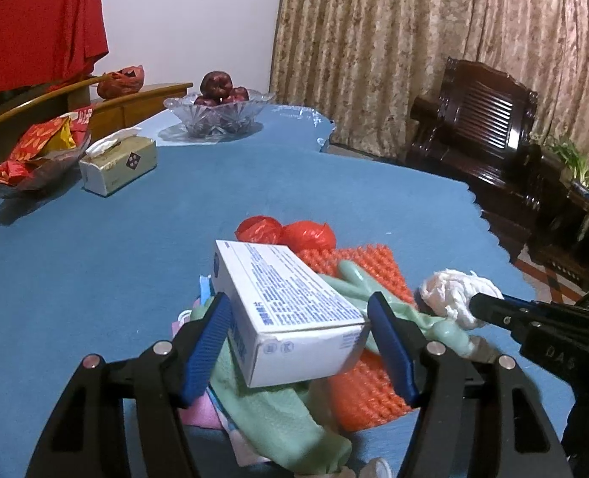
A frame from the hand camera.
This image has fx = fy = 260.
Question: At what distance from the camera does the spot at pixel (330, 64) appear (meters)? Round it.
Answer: I'd estimate 1.87 meters.

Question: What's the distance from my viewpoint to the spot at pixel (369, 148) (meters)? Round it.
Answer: 2.11 meters, roughly.

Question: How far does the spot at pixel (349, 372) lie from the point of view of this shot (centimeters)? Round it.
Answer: Close to 14 centimeters.

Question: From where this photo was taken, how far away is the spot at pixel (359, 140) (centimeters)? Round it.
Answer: It's roughly 211 centimeters from the lens.

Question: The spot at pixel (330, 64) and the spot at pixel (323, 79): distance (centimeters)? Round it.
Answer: My estimate is 15 centimeters.

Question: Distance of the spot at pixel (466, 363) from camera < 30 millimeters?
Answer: No.

